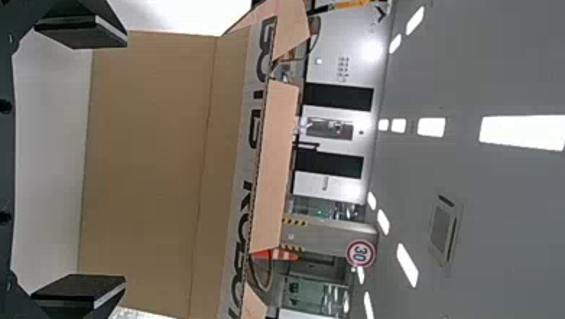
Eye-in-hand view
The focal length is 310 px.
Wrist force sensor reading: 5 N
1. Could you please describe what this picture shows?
A sideways view from a gripper shows an open cardboard box with lettering on its side, in a large indoor space with bright ceiling lights and a round speed-limit-style sign.
2. If I'm looking through this camera, how far away is the spot at [557, 254]? Answer in feet.
7.4 ft
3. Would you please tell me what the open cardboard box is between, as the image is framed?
The open box is between the black gripper fingers and the background of the room.
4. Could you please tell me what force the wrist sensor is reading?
5 N
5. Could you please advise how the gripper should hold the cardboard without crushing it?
Grip it gently by an edge.
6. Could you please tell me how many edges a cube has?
12 edges
7. Which of the cardboard box at [152, 163] and the spot at [331, 160] is at the front, depth-wise?
the cardboard box at [152, 163]
